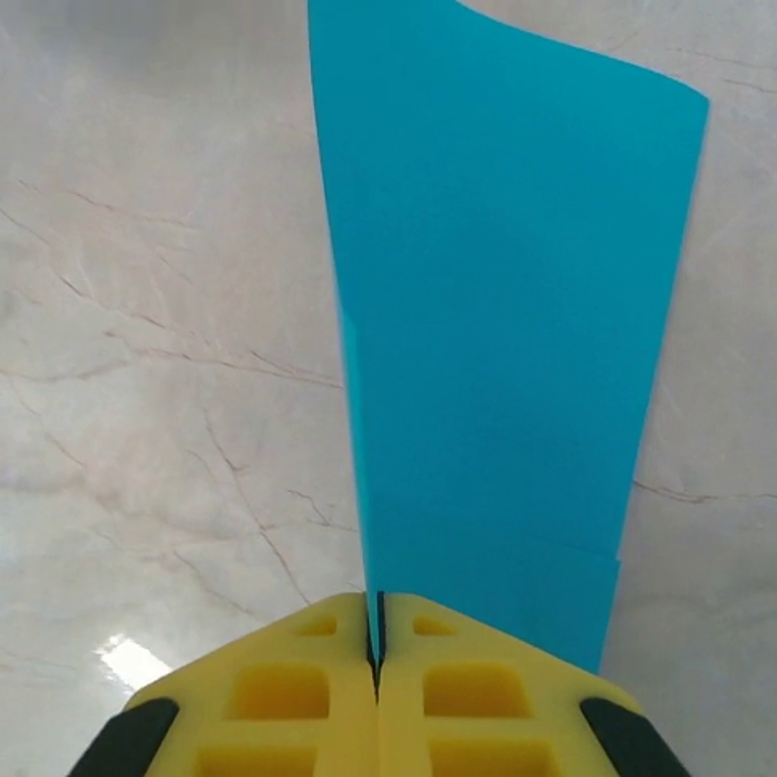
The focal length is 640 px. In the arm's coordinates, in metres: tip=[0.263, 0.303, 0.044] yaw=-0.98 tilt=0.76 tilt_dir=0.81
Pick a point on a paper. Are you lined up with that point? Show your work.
Paper: pixel (510, 169)
Where the gripper would land if lowered straight down: (414, 615)
Offset right in the image ≈ 0.025 m
Offset up in the image ≈ 0.095 m
Image right, in the arm's axes = (cos(yaw), sin(yaw)) = (cos(-0.98), sin(-0.98)) = (0.557, -0.830)
Image up, in the arm's axes = (-sin(yaw), cos(yaw)) = (0.830, 0.557)
Move = offset right * image right + offset up * image up = 0.025 * (0.557, -0.830) + 0.095 * (0.830, 0.557) = (0.093, 0.032) m
New position = tip + move = (0.263, 0.303) + (0.093, 0.032) = (0.356, 0.335) m
Length of the move = sqrt(0.093^2 + 0.032^2) = 0.098 m
Lined up (within 0.02 m)? 0.098 >= 0.02, so no
